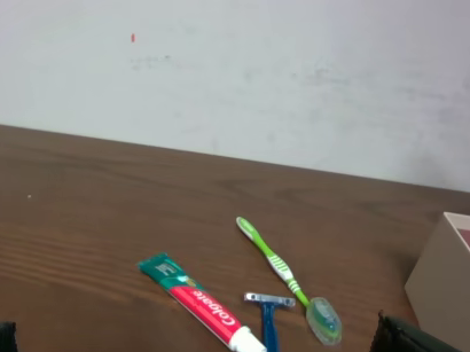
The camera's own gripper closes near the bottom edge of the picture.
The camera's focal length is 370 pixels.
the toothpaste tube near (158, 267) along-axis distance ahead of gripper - 22.1 centimetres
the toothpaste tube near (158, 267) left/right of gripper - Left
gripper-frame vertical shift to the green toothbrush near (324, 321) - Down by 14.9 centimetres
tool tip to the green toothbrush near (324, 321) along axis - 16.5 centimetres
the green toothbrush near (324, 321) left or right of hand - Right
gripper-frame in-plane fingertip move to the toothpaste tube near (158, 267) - Left by 2.9 centimetres and down by 13.4 centimetres
